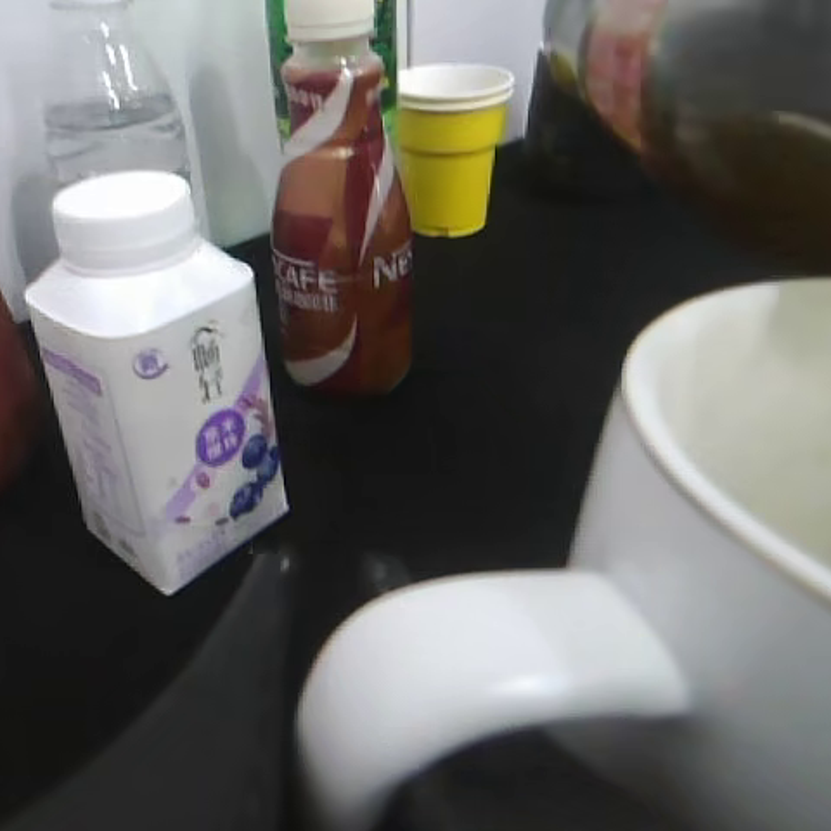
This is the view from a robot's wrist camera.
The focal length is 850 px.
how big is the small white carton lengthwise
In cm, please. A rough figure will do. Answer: 12
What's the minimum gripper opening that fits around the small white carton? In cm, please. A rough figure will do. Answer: 7
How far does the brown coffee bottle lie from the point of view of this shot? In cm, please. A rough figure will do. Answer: 32
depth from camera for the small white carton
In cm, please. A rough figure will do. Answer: 24
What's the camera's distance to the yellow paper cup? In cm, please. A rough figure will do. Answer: 47
